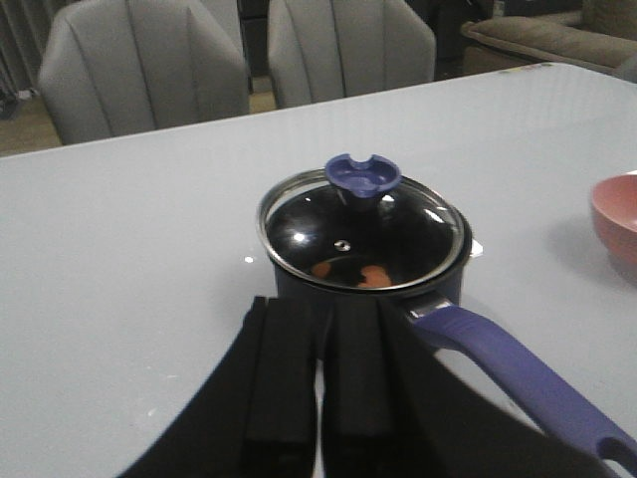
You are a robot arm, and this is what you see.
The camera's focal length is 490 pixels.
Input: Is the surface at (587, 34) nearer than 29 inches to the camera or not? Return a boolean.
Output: false
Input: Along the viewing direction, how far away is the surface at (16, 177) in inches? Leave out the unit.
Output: 28.2
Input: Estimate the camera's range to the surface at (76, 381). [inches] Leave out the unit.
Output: 15.5
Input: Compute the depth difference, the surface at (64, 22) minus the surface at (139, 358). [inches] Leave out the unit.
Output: 28.8
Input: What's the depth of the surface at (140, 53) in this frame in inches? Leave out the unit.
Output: 48.6
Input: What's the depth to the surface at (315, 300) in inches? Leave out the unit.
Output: 13.7
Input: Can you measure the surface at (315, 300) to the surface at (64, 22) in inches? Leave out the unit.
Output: 43.8
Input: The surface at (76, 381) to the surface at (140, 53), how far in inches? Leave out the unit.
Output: 40.6
